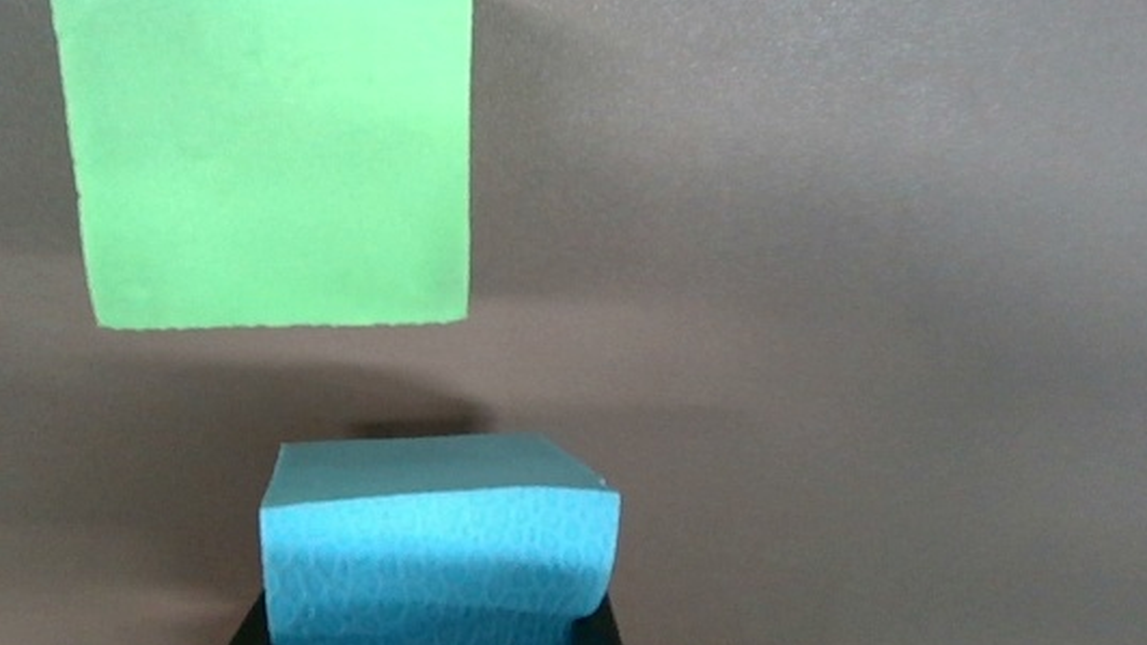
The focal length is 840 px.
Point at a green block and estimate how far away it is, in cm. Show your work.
Position in the image: (268, 91)
Endpoints: (70, 126), (468, 126)
Apparent size = 468 - 70 = 398 px
Real size ~ 5.8 cm
Distance = focal length * real size / apparent size = 840 * 5.8 / 398 = 12.2 cm
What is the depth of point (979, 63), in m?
0.20
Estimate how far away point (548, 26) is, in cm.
18.1
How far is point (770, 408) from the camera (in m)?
0.22
